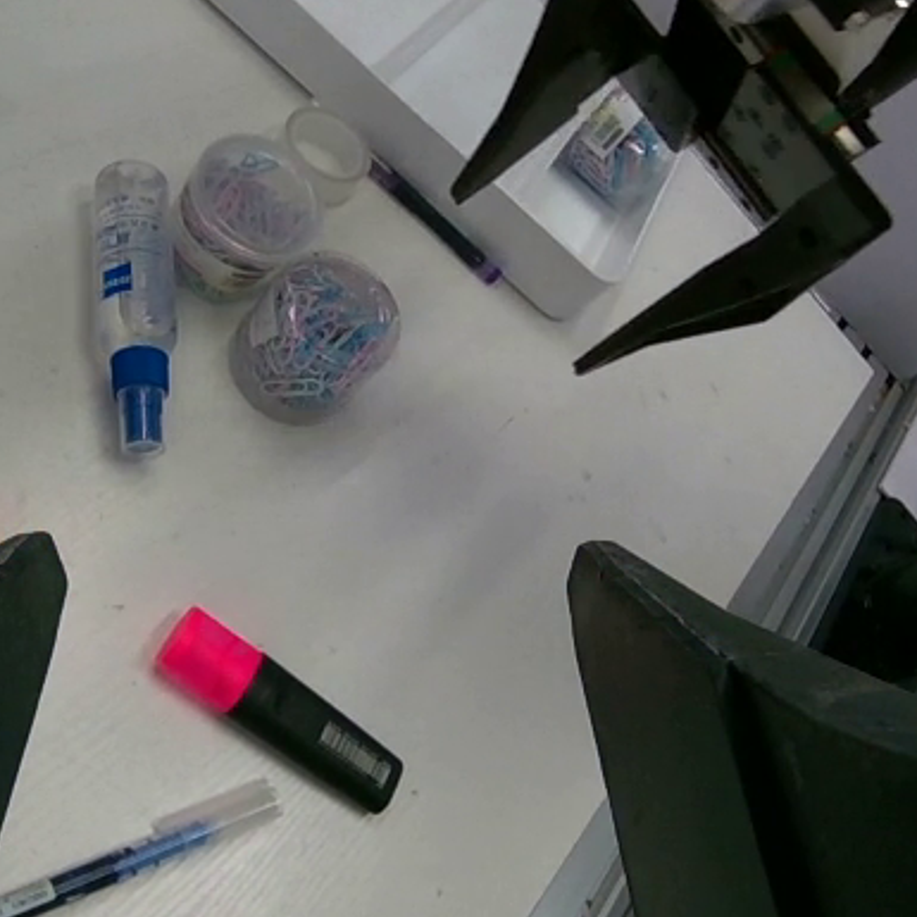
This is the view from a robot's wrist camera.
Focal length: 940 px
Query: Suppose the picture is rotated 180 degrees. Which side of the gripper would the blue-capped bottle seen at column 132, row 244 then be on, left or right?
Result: Right.
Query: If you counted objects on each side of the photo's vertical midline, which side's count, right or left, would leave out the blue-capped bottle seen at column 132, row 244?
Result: Right.
